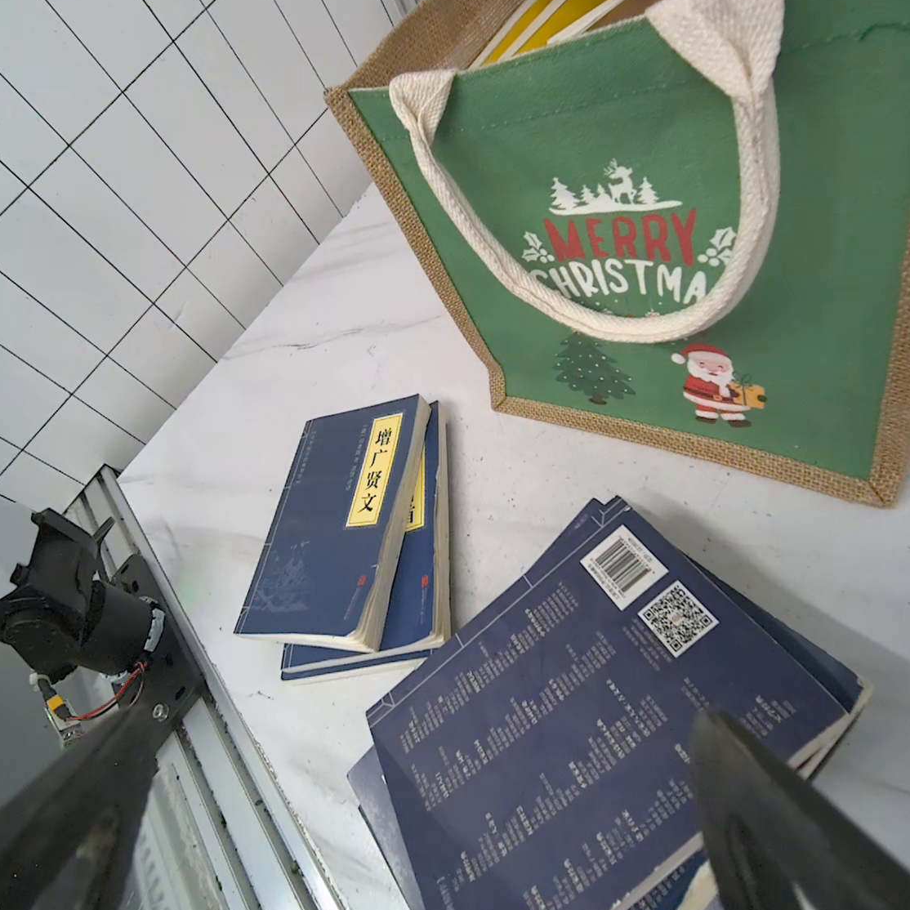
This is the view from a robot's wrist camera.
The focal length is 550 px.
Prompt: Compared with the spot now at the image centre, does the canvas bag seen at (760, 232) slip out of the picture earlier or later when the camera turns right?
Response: Later

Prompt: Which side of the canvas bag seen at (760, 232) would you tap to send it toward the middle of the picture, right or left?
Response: Right

